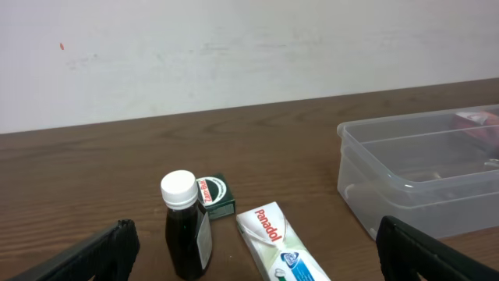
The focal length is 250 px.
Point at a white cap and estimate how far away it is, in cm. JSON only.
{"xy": [179, 184], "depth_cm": 20.7}
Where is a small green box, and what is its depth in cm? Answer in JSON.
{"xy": [215, 195], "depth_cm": 32.0}
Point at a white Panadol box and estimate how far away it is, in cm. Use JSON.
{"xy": [286, 264], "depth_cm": 23.0}
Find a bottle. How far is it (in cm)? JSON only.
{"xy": [188, 231], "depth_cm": 21.9}
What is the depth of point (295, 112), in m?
0.600
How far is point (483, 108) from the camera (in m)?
0.342
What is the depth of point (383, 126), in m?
0.315
